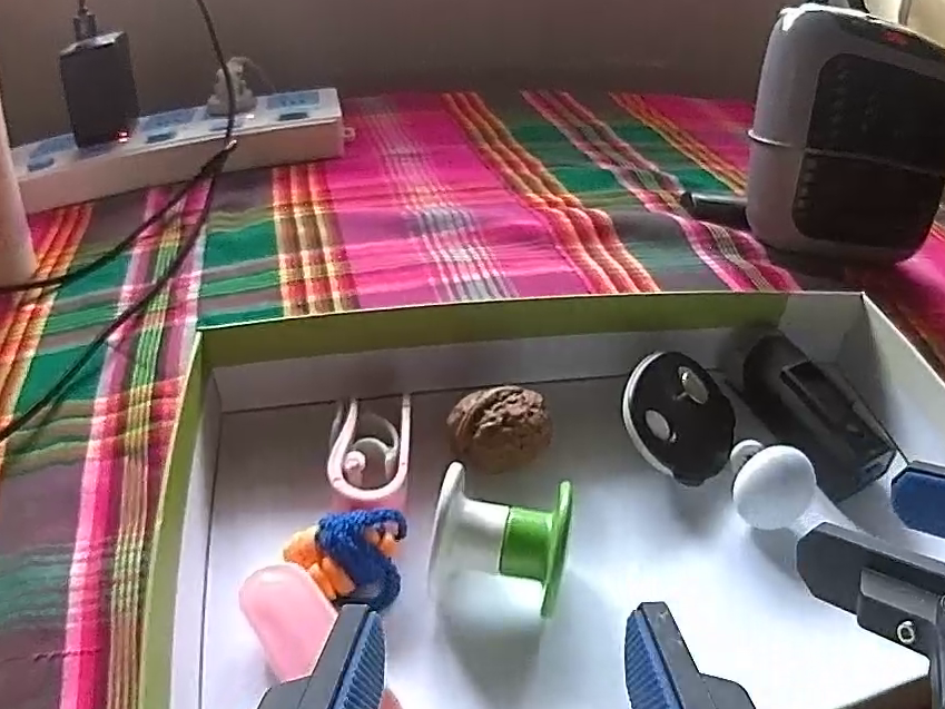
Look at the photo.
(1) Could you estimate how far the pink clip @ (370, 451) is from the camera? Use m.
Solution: 0.190m
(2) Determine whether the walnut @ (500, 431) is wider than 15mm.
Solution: yep
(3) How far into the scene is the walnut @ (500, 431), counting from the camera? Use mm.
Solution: 188mm
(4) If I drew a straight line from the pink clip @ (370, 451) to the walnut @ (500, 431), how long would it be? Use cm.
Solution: 3.7cm
